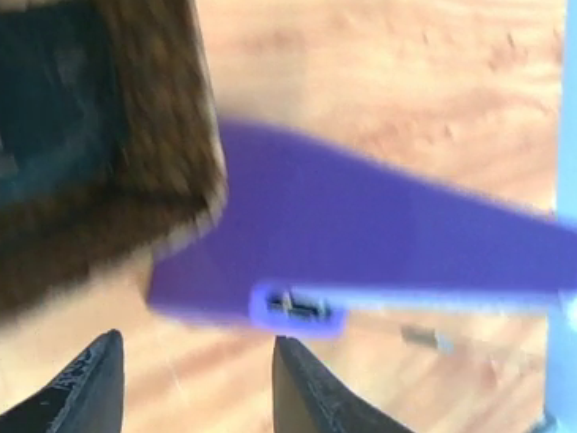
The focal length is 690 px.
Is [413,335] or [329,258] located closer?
[329,258]

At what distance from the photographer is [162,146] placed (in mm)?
280

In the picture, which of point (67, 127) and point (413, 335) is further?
point (413, 335)

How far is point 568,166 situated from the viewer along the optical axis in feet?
2.74

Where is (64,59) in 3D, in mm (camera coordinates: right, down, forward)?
(-89, -62, 265)

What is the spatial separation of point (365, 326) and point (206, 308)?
8.54 inches

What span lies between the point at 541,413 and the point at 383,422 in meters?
0.84

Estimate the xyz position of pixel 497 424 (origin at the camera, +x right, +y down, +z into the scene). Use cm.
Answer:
(22.1, 22.4, 75.0)

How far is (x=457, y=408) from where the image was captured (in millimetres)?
667

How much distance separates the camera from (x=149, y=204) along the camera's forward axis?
11.15 inches

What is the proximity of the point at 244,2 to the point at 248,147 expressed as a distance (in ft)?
0.32

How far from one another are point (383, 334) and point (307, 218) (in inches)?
10.14

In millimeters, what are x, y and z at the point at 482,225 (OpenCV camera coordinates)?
(73, 4, 274)

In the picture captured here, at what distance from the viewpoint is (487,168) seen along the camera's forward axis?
0.66 m

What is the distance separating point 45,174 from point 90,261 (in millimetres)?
50

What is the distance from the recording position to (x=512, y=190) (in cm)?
71.3

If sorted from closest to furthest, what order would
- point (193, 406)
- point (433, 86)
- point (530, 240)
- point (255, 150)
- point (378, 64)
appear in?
point (530, 240)
point (255, 150)
point (193, 406)
point (378, 64)
point (433, 86)

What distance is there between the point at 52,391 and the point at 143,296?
249 mm

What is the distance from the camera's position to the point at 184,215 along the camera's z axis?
0.27 metres

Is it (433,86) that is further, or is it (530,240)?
(433,86)

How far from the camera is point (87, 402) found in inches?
3.79

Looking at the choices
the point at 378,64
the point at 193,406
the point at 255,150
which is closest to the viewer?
the point at 255,150

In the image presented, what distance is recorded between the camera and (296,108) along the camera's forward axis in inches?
17.01
